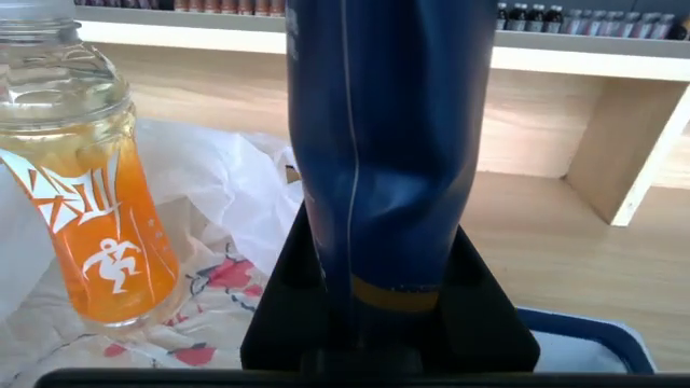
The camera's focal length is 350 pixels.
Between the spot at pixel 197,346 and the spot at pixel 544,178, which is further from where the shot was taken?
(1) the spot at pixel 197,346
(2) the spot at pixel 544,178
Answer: (2)
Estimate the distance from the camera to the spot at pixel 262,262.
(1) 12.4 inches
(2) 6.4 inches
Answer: (1)
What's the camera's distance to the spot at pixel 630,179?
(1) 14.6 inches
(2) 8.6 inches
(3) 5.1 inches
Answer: (1)
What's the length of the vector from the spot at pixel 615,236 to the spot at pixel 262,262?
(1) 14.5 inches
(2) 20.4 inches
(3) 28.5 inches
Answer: (1)
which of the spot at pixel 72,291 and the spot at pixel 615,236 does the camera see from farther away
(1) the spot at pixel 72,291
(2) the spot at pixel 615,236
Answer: (2)
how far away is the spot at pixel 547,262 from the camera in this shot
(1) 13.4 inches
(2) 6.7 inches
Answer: (1)
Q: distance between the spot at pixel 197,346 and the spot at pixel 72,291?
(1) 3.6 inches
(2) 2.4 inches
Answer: (1)
